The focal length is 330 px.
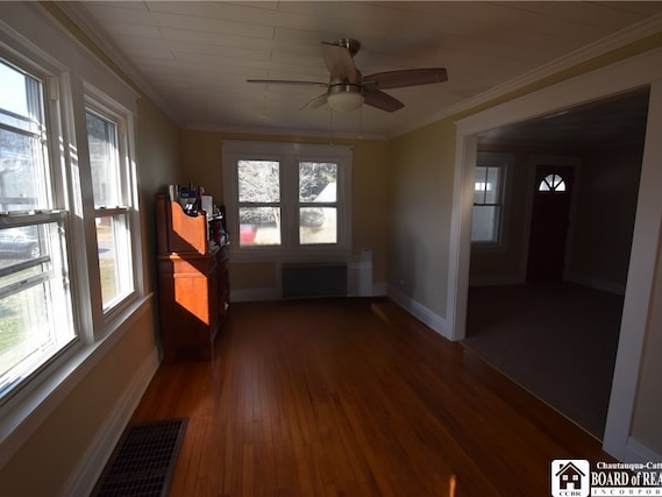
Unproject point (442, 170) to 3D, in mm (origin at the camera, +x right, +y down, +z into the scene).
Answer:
(1168, -816, 3464)

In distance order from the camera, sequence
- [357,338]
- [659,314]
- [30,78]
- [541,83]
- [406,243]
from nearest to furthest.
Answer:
1. [30,78]
2. [659,314]
3. [541,83]
4. [357,338]
5. [406,243]

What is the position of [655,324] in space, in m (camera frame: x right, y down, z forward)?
(1.66, 0.39, 1.71)

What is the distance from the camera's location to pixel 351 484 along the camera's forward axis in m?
1.68

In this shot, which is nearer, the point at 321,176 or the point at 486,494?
the point at 486,494

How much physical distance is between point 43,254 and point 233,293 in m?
3.13

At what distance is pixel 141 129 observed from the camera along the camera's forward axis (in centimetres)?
261

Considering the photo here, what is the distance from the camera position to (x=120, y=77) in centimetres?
220

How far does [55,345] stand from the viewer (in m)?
1.58

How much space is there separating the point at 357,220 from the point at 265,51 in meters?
2.99

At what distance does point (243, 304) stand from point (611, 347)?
13.6 feet

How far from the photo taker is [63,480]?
1.46 metres

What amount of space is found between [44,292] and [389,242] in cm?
404

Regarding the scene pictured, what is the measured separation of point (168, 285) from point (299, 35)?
7.14 ft

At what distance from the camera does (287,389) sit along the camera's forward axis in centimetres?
252

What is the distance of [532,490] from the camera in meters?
1.66

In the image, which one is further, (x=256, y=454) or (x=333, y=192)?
(x=333, y=192)

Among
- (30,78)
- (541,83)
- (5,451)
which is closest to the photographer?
(5,451)

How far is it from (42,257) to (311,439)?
5.62ft

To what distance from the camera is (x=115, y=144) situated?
7.61 feet

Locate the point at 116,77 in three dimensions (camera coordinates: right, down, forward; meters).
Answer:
(-1.38, -1.10, 2.11)

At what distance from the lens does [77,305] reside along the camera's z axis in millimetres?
1713

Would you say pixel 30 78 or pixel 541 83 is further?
pixel 541 83
